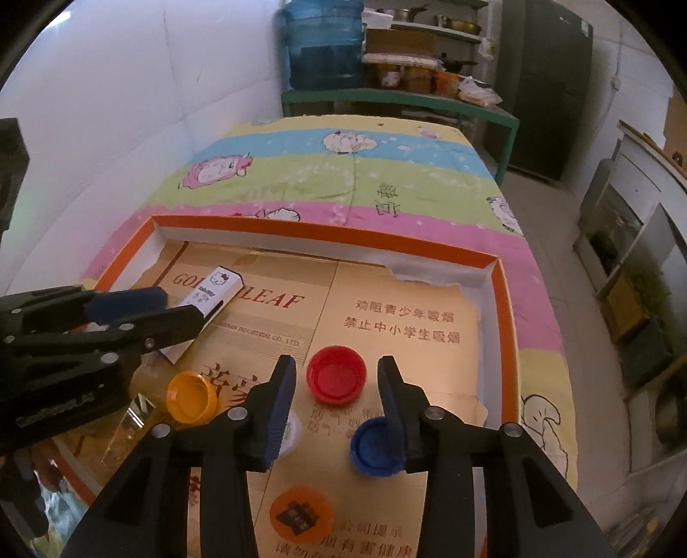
the red cap @ (337, 372), width -> 3.0 cm
How far apart, point to point, are the red cap @ (337, 372) and the blue cap @ (373, 456)? -> 4.7 cm
please estimate depth for the red cap @ (337, 372) -> 13.4 cm
